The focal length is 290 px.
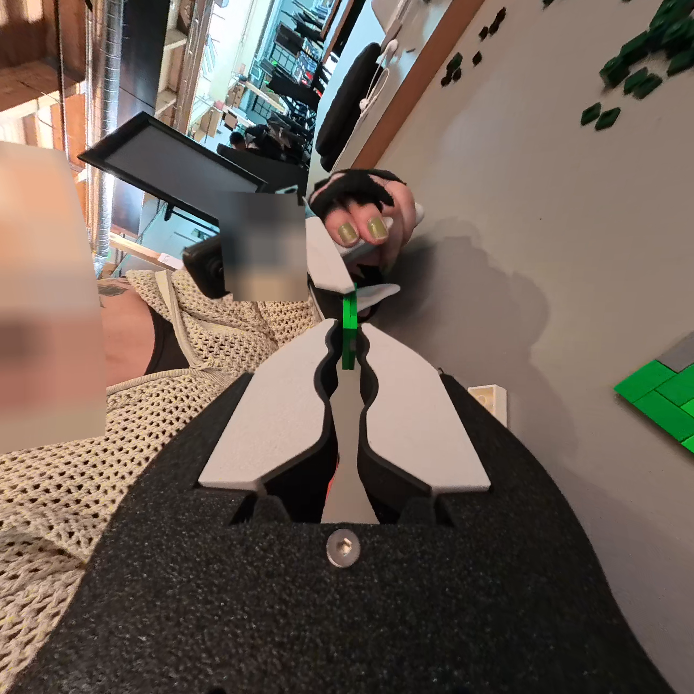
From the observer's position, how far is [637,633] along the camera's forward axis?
0.297 ft

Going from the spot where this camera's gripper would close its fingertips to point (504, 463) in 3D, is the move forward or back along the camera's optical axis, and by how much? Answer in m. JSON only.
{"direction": "back", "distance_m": 0.076}

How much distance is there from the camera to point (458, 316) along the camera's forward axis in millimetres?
199

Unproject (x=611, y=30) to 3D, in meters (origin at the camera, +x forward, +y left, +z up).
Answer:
(0.173, -0.157, 0.187)

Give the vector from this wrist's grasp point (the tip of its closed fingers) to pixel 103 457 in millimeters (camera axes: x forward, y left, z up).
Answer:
(103, 206, -103)

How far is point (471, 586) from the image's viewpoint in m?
0.04

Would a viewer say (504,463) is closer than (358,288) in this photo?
Yes

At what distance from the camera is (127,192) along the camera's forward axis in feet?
15.51

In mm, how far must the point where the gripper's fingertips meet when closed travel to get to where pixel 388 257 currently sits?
101

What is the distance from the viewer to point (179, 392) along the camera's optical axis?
0.971 ft

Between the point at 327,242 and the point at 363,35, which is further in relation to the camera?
the point at 363,35

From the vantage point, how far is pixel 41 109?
3523 millimetres

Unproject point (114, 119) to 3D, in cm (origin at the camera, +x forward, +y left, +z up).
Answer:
(387.6, 309.6, 302.9)

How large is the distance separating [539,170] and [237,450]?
23.0cm

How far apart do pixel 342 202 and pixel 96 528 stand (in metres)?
0.30

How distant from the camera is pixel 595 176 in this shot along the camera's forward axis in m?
0.15

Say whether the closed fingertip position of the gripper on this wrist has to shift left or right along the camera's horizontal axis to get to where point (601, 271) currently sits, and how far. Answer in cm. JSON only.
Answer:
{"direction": "right", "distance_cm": 11.7}

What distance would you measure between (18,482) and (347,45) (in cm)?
153.6

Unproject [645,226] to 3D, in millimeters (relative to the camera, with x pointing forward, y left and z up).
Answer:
(125, -128, 52)

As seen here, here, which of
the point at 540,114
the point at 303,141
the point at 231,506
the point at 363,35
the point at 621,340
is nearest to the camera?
the point at 231,506

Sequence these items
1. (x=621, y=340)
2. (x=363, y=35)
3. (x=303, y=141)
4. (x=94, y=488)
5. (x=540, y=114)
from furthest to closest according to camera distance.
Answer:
(x=303, y=141) > (x=363, y=35) > (x=94, y=488) > (x=540, y=114) > (x=621, y=340)

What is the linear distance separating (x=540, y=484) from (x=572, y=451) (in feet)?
0.25

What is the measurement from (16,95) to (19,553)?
5.07 meters

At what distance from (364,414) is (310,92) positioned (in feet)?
11.48

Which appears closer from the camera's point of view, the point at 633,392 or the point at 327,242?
the point at 633,392

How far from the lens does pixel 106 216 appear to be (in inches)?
176.65

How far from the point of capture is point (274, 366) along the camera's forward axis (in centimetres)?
9.8
